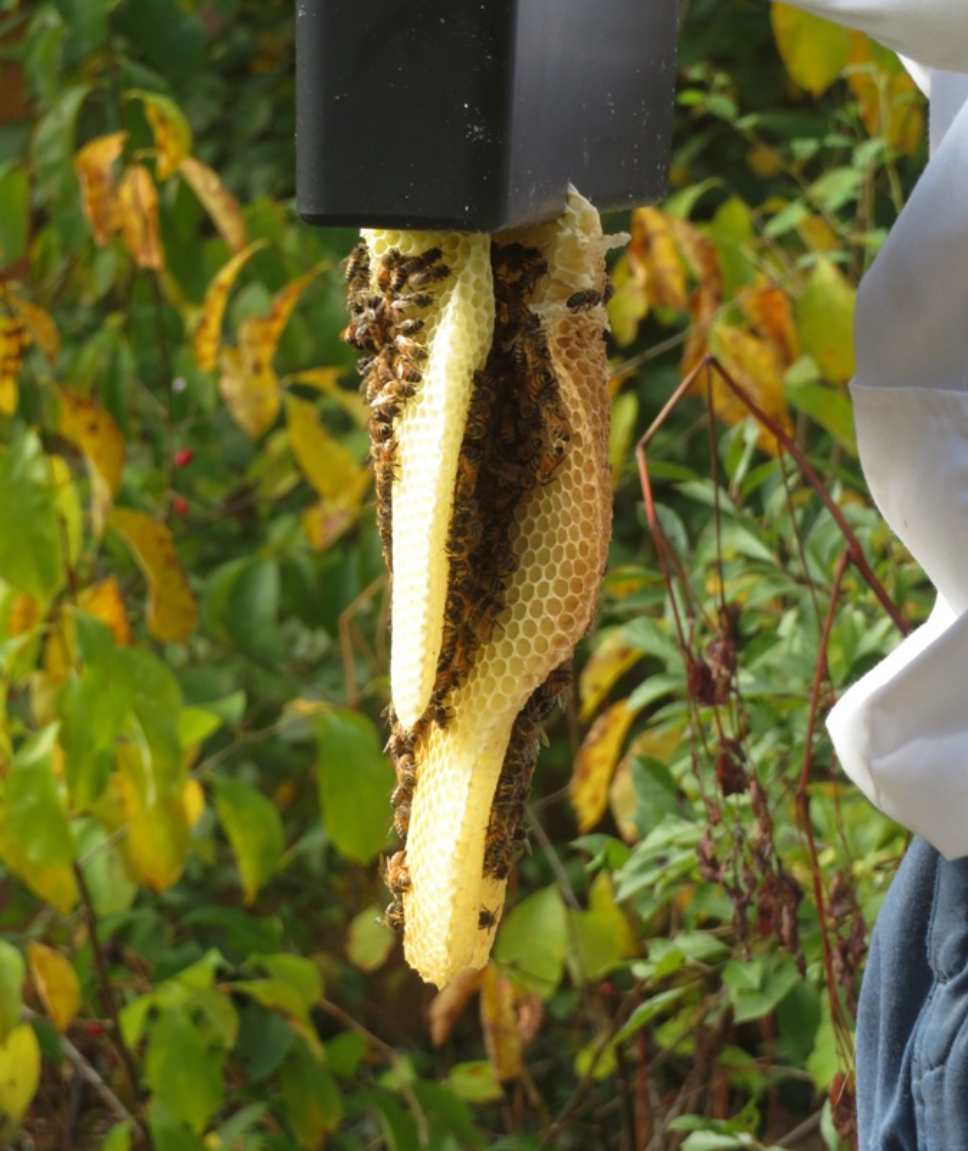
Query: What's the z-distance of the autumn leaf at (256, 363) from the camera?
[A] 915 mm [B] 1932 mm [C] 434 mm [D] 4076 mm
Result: A
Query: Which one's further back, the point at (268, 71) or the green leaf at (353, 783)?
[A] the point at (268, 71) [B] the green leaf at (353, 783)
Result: A
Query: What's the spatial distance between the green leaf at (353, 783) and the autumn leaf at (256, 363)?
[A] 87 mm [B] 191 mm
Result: B
